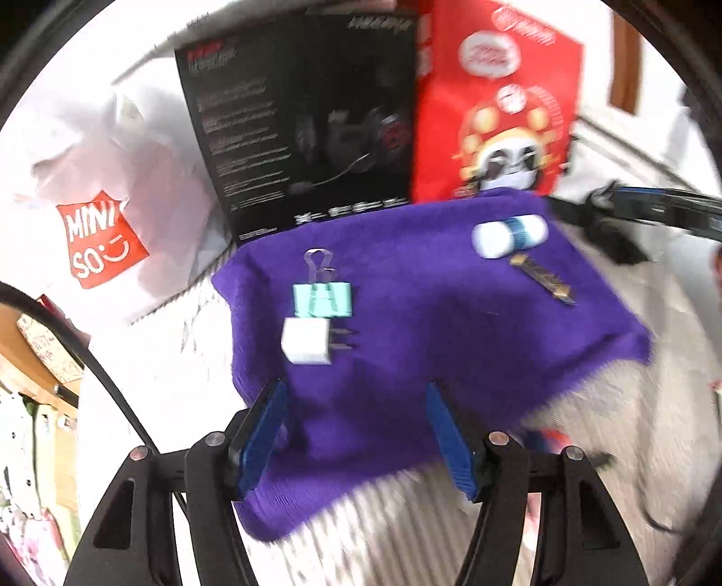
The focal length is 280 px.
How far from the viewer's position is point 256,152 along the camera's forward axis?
20.9cm

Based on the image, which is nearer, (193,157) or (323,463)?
(323,463)

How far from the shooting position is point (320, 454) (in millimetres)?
159

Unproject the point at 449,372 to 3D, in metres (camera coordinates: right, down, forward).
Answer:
(0.067, 0.043, 0.188)

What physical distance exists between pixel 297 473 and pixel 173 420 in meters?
0.12

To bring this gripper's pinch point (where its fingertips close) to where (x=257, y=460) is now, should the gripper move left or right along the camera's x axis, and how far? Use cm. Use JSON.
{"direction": "left", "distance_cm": 3.1}

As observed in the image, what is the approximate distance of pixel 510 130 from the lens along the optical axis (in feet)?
0.72

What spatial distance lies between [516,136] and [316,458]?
0.36m

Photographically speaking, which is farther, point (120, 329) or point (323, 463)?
point (120, 329)

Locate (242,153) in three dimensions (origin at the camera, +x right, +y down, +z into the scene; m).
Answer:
(-0.103, -0.145, 0.206)

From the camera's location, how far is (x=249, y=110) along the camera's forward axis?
176 mm

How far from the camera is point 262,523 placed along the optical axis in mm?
126

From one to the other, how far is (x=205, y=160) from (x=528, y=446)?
33.8 centimetres

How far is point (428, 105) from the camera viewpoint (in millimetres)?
199

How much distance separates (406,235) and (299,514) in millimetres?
250

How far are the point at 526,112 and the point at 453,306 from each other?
0.24 metres

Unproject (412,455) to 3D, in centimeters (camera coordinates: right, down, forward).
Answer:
(3.5, 9.0, 15.4)

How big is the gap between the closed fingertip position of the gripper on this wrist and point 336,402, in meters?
0.06

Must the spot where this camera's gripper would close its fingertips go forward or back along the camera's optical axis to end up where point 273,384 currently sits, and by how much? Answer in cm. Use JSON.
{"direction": "back", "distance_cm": 2.5}

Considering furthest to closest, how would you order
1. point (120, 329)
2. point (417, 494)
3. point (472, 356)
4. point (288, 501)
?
point (120, 329) > point (472, 356) > point (417, 494) > point (288, 501)

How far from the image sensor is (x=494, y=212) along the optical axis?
266mm

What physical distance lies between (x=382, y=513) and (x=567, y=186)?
45.3 centimetres

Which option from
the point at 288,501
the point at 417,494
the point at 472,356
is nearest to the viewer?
the point at 288,501

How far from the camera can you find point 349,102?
0.634 feet

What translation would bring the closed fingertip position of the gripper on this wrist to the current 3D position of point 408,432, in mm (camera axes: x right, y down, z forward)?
(34, 43, 34)

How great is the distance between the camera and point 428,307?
0.728 ft

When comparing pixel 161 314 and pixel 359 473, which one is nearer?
pixel 359 473
